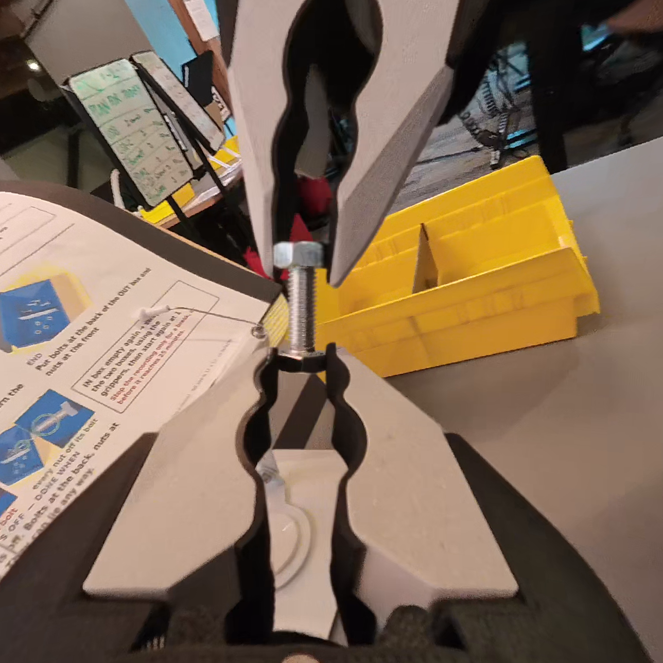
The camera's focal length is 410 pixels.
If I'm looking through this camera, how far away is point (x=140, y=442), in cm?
8.6 cm
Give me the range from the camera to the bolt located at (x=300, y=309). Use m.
0.138 m
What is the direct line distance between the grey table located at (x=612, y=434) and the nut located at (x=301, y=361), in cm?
29.3 cm
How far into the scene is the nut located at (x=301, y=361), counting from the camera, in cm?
13.5 cm
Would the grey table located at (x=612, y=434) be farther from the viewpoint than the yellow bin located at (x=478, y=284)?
no
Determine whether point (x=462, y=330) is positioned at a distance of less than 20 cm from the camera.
no
